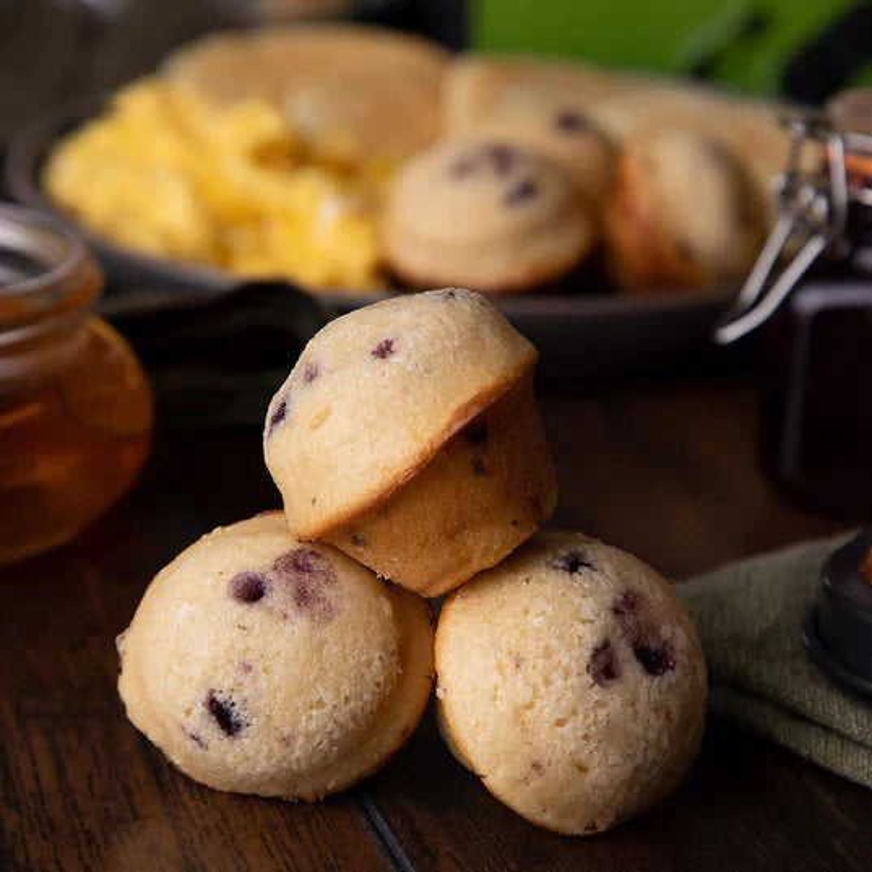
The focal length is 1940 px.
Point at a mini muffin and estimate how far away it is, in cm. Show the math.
Position in the image: (275, 664)
Opposite edges: (119, 638), (427, 687)
Span in pixels = √((427 - 119)² + (687 - 638)²) = 312 px
Actual span ≈ 5.6 cm
Depth = focal length × actual span / span in pixels = 1940 × 5.6 / 312 = 34.8 cm
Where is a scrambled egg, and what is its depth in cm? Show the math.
Position in the image: (220, 190)
Opposite edges: (60, 142), (375, 233)
Span in pixels = √((375 - 60)² + (233 - 142)²) = 328 px
Actual span ≈ 10.3 cm
Depth = focal length × actual span / span in pixels = 1940 × 10.3 / 328 = 60.9 cm
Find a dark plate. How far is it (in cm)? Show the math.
Position in the image: (533, 314)
Opposite edges: (7, 182), (723, 353)
Span in pixels = √((723 - 7)² + (353 - 182)²) = 736 px
Actual span ≈ 20.0 cm
Depth = focal length × actual span / span in pixels = 1940 × 20.0 / 736 = 52.7 cm
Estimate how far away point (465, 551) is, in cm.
34.6
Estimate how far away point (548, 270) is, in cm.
53.8
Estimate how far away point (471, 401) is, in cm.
33.8
